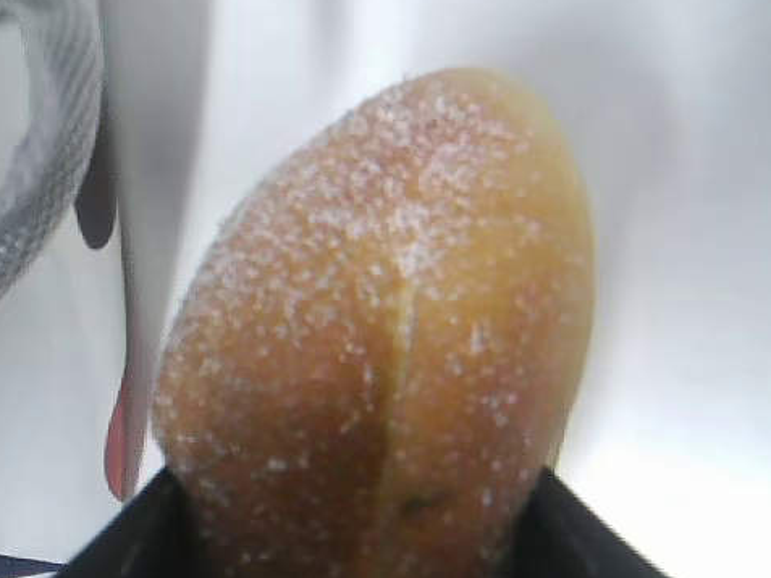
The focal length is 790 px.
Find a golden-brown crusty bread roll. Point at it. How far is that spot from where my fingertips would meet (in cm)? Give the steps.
Where the fingertips would meet: at (349, 514), depth ≈ 12.1 cm
Golden-brown crusty bread roll: at (374, 357), depth ≈ 9.4 cm
Forward = object depth - fingertip depth = 9.4 - 12.1 = -2.7 cm
Right of the fingertips ≈ 0.3 cm
Down from the fingertips ≈ -2.4 cm
Straight-line distance = sqrt(forward^2 + right^2 + down^2) = sqrt((-2.7)^2 + 0.3^2 + (-2.4)^2) = 3.6 cm
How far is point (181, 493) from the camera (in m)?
0.10
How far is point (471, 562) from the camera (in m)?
0.10
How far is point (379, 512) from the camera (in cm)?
9.5
